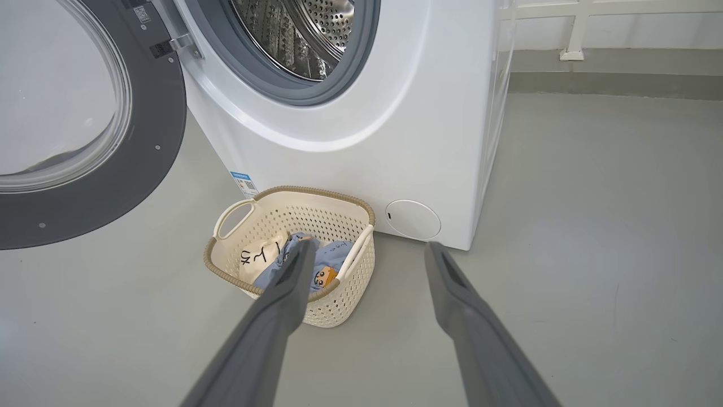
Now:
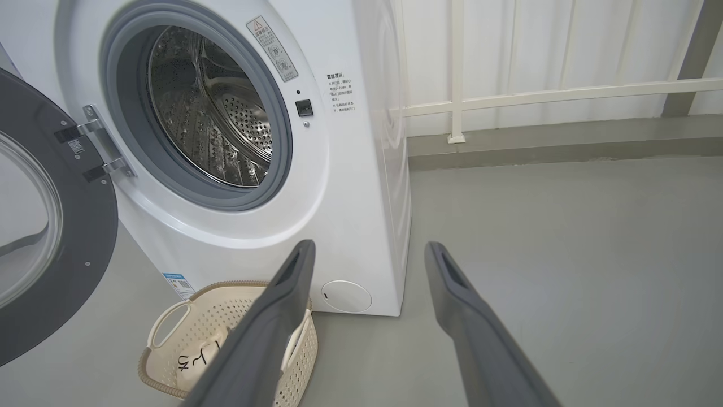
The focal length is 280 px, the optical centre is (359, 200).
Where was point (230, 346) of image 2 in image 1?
on the gripper
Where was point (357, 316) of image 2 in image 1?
[419, 242]
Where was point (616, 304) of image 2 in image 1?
out of view
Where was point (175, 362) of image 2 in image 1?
[238, 255]
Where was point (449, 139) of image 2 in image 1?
[563, 54]
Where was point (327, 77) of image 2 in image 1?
out of view
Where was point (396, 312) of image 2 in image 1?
[466, 246]
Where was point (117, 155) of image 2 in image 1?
[184, 30]
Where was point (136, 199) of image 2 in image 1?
[203, 85]
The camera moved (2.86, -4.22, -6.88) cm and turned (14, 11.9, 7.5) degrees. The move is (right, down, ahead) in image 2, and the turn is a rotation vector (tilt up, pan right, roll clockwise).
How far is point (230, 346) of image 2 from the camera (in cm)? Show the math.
Match in image 1: it moves with the camera, so can't triangulate
Estimated depth ≈ 6.1 cm
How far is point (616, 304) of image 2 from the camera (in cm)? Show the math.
Match in image 1: out of view, so can't triangulate
Estimated depth ≈ 51.9 cm
